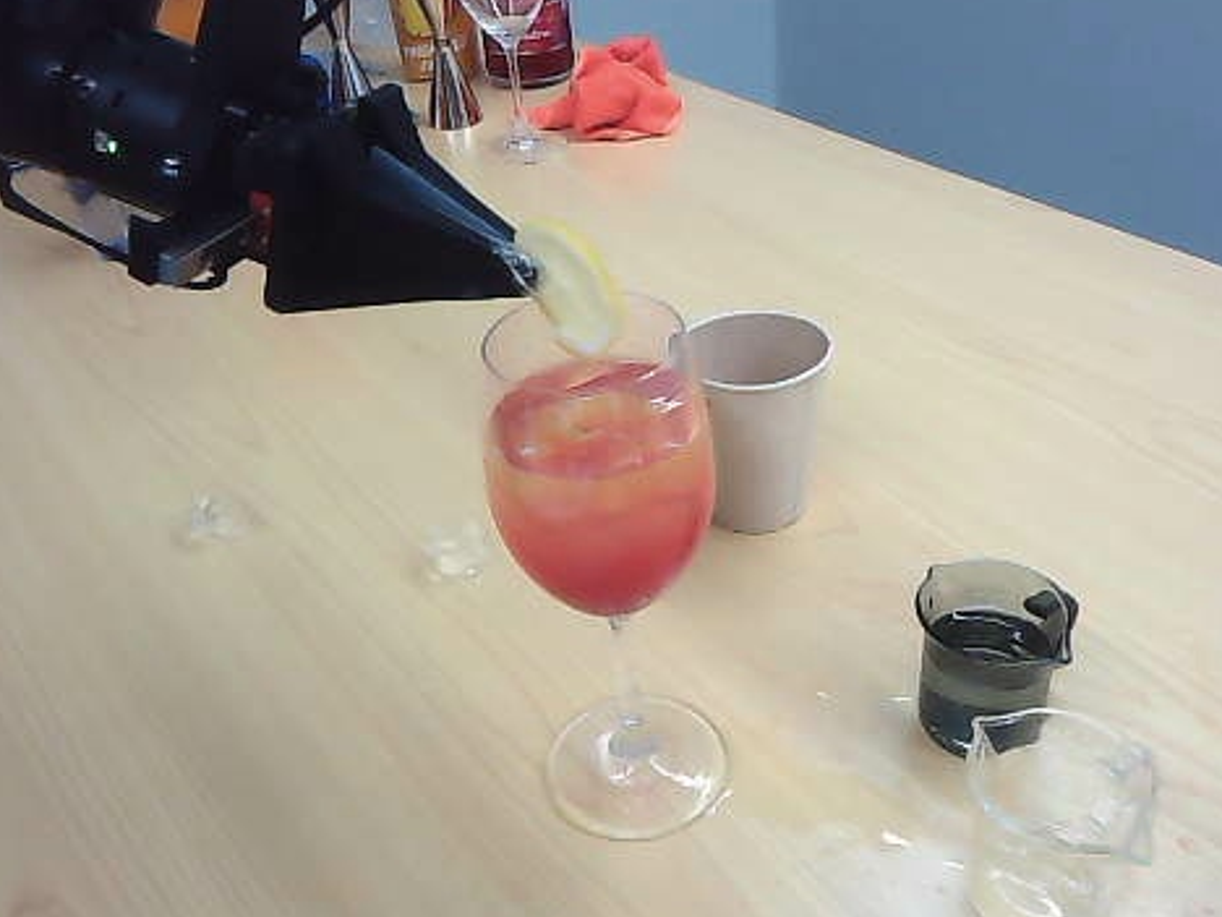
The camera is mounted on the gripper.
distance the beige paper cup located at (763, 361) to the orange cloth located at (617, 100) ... 535mm
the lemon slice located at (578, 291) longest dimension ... 46mm
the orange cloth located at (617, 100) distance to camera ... 1047mm
